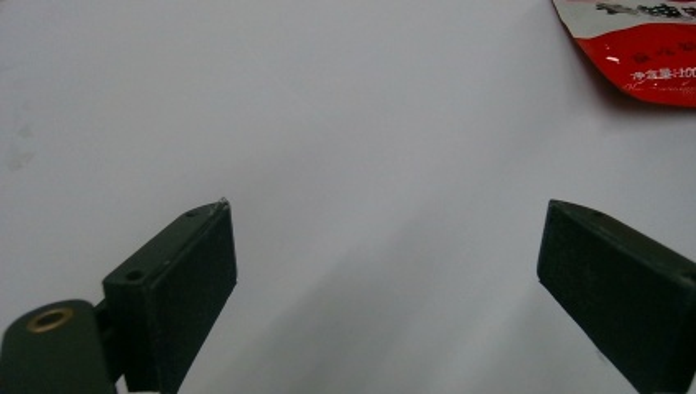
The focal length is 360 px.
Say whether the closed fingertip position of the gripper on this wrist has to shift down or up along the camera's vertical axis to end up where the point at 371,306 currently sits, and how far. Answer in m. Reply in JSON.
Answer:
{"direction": "down", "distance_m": 0.036}

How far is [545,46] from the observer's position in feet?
0.743

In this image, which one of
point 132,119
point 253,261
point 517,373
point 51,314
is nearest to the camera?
point 51,314

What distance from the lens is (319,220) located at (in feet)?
0.526

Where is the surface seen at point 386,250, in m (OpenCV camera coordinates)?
(0.017, 0.023, 0.151)

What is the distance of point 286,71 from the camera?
0.718ft

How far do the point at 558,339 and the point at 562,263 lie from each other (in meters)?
0.060

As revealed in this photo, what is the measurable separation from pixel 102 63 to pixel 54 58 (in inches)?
1.33

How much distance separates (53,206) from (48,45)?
14.4 centimetres

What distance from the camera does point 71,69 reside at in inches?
8.85

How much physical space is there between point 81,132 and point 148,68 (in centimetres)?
5.8

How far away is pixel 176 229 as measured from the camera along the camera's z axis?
80 millimetres

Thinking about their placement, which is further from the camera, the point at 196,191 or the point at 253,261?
the point at 196,191

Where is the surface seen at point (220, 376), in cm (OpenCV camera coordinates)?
(-4.5, 6.4, 12.6)

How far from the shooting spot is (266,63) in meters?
0.224

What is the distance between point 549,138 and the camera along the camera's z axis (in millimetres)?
184

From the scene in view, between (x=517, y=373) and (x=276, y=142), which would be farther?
(x=276, y=142)

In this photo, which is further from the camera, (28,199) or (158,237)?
(28,199)

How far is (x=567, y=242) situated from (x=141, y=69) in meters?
0.247

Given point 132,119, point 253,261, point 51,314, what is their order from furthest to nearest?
point 132,119, point 253,261, point 51,314

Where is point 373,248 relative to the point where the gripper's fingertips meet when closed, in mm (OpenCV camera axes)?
(1, 16, 40)

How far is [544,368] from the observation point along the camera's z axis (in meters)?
0.125

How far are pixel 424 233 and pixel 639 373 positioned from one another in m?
0.091

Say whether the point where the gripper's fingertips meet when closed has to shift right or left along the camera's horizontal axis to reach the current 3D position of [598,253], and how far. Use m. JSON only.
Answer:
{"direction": "right", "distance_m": 0.044}

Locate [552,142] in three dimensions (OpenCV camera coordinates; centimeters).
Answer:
(10.6, -2.8, 18.2)

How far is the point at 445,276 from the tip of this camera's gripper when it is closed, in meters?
0.051

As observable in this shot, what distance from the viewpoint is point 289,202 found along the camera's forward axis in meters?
0.166
